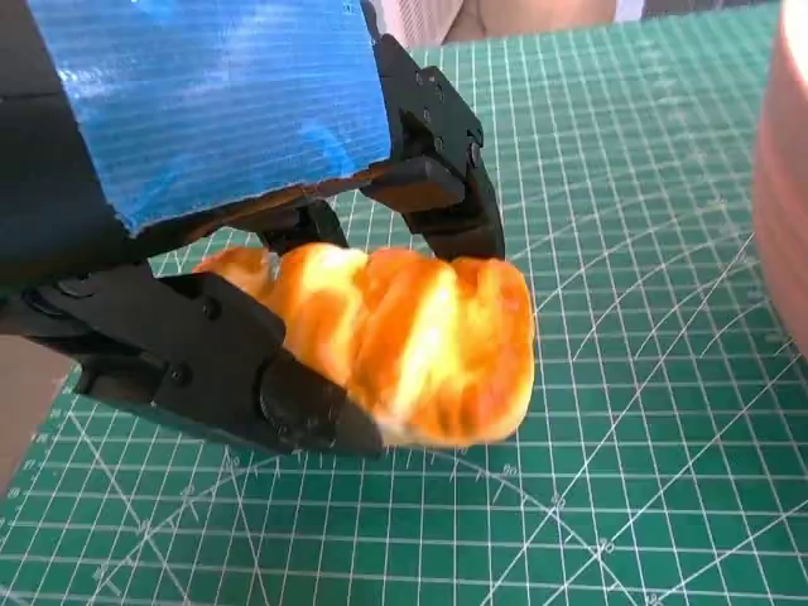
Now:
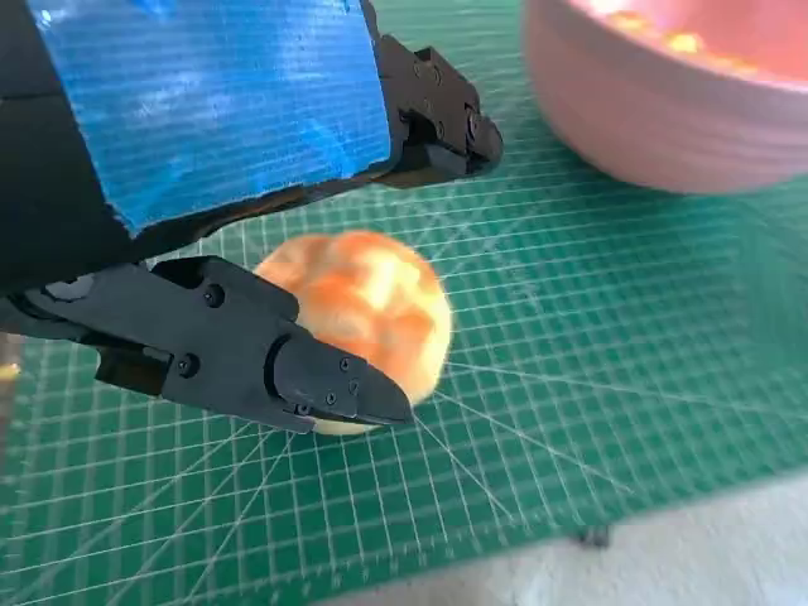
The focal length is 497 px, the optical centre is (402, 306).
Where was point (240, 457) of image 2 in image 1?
out of view
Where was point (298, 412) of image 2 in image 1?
on the gripper
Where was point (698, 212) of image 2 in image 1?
out of view
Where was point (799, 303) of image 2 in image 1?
out of view
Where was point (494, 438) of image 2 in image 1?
out of view
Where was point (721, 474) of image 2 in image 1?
out of view
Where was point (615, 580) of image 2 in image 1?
out of view
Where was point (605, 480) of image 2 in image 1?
out of view
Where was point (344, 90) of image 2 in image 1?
moved
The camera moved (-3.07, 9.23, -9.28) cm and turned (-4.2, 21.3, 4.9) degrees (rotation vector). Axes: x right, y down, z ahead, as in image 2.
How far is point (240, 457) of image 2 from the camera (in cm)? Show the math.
In image 1: out of view, so can't triangulate
Depth by eye ≈ 16.8 cm
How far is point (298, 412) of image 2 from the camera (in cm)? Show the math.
In image 1: it moves with the camera, so can't triangulate
Depth by eye ≈ 9.6 cm
